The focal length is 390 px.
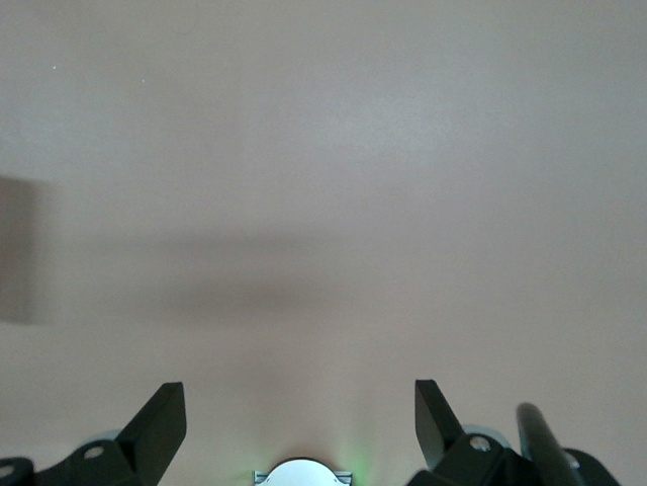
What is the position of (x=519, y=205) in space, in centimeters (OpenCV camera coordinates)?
(31.7, -6.5, 63.9)

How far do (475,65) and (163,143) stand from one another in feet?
1.662

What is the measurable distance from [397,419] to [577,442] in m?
0.339

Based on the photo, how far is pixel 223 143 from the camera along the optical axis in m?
0.625

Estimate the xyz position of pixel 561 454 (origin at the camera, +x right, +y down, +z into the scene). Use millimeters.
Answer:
(58, 52, 96)

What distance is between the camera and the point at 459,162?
2.058 feet

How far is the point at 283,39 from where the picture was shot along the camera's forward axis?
59.5 cm

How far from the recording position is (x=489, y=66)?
1.969 ft

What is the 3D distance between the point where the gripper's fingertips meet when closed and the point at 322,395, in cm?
58.3

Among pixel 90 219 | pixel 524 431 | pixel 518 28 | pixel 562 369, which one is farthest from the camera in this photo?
pixel 562 369

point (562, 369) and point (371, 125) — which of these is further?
point (562, 369)

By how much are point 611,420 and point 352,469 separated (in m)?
0.484

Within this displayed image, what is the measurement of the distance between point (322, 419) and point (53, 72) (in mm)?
734

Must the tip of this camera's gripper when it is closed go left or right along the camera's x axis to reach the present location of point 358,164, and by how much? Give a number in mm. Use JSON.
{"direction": "right", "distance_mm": 63}

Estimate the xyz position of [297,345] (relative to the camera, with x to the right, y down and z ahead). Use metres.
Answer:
(-0.050, 0.178, 0.689)

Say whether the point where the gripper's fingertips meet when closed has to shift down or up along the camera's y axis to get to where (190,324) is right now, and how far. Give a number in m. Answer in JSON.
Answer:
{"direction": "down", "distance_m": 0.080}

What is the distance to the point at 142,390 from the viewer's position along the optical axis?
70.8 cm

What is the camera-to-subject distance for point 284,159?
2.064 ft

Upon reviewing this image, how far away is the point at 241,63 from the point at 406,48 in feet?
0.841

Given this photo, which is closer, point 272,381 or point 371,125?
point 371,125

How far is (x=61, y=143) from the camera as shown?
24.70 inches

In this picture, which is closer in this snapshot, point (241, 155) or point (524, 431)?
point (524, 431)

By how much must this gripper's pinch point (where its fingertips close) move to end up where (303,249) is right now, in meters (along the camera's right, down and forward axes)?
(-0.026, -0.051, 0.493)

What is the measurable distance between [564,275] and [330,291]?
0.400 m

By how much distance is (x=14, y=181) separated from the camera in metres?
0.639

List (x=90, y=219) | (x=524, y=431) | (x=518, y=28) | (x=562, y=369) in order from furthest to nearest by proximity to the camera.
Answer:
(x=562, y=369), (x=90, y=219), (x=518, y=28), (x=524, y=431)

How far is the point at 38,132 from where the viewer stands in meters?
0.625
